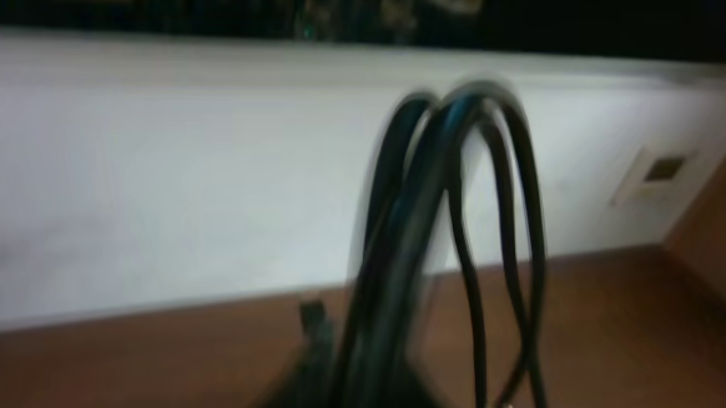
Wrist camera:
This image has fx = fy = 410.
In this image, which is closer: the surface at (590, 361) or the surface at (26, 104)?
the surface at (26, 104)
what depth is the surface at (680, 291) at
approximately 81.2 cm
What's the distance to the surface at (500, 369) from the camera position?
approximately 61.9 cm
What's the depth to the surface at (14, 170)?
approximately 44.8 cm
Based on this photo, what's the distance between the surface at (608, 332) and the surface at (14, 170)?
approximately 89.6 cm
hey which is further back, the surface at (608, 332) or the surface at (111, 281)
the surface at (608, 332)
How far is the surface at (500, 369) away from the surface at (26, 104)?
approximately 69.2 cm
